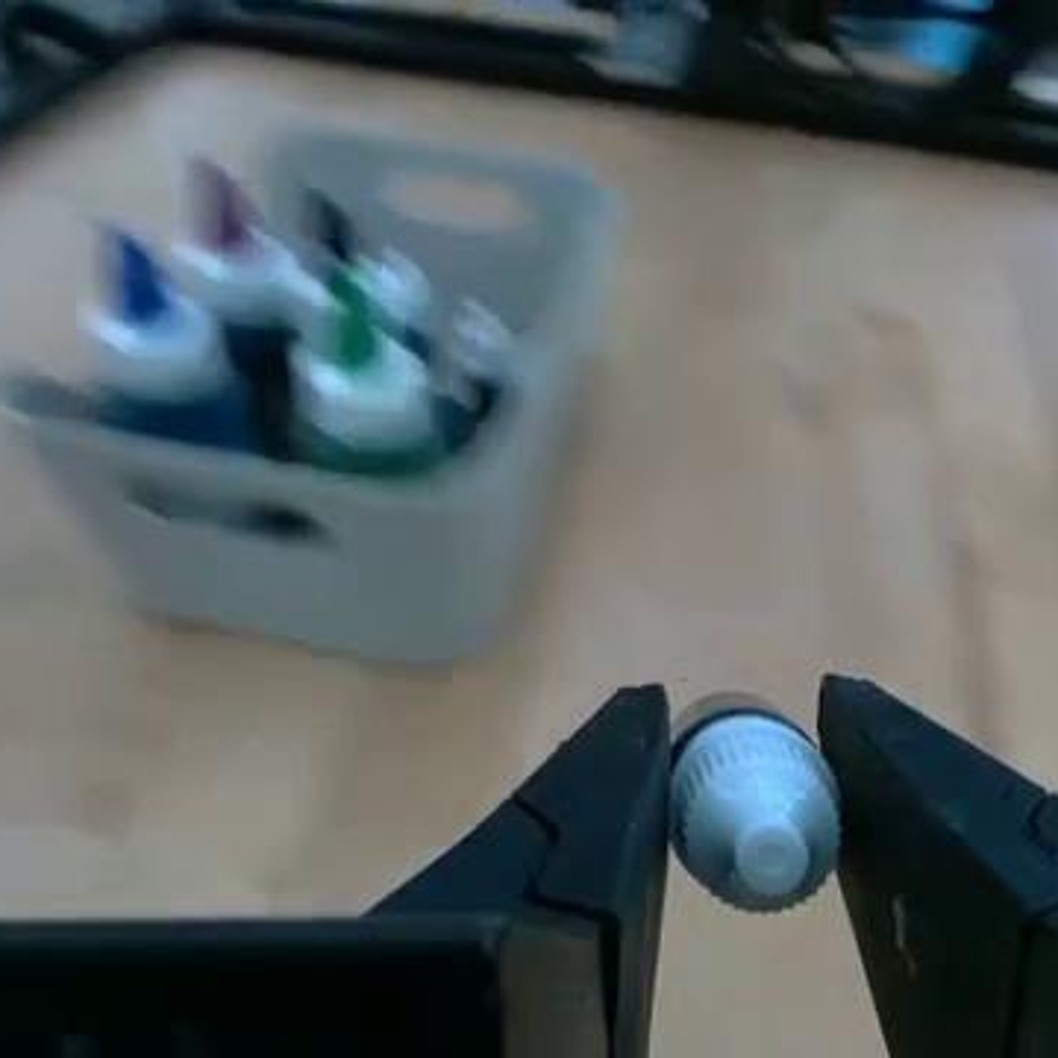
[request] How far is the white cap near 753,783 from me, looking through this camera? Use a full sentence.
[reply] The estimated depth of the white cap near 753,783 from the camera is 0.084 m.
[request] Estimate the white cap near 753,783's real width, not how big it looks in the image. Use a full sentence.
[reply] Width-wise, the white cap near 753,783 comes in at 0.015 m.
